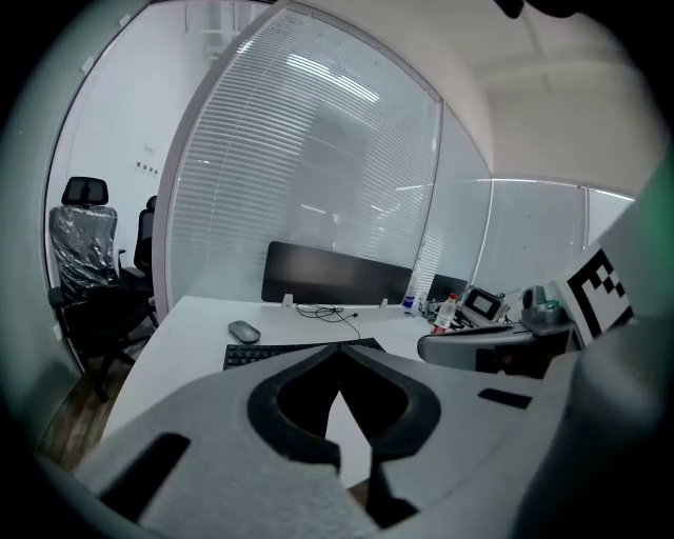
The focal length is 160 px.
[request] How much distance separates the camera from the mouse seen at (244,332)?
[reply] 38.5 cm.
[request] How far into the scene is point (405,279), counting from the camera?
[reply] 91.0 cm.
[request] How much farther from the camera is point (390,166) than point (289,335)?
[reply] 25.0 cm.
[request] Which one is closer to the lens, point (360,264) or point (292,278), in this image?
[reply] Point (292,278).
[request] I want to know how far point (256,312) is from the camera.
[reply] 52.2 cm.
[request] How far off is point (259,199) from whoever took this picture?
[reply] 51.4 cm.
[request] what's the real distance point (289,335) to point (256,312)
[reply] 16.4 cm.
